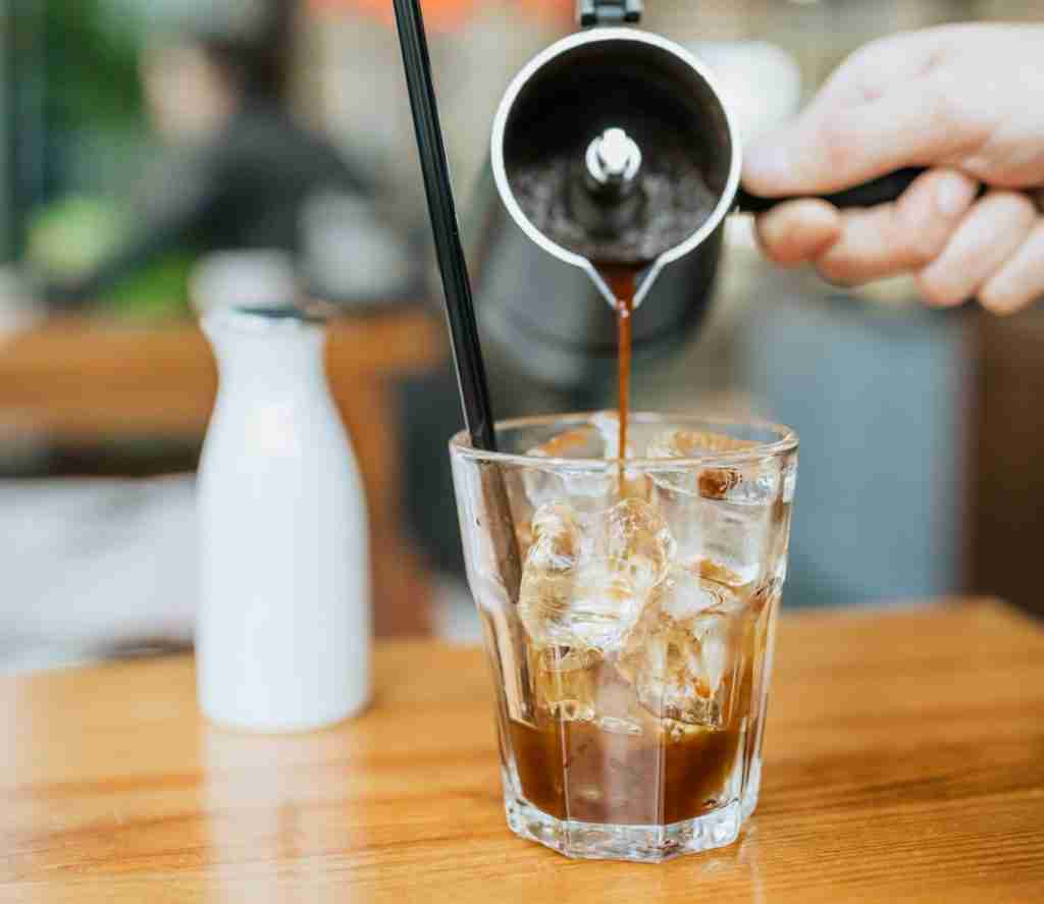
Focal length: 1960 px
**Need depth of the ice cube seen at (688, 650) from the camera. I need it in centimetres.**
47.5 centimetres

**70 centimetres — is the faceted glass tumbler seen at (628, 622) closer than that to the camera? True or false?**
true

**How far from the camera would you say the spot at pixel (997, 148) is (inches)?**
23.3 inches

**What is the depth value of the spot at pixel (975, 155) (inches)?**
23.4 inches

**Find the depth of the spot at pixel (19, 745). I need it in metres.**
0.565 metres

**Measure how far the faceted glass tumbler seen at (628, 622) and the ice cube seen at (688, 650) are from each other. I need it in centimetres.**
2.0 centimetres

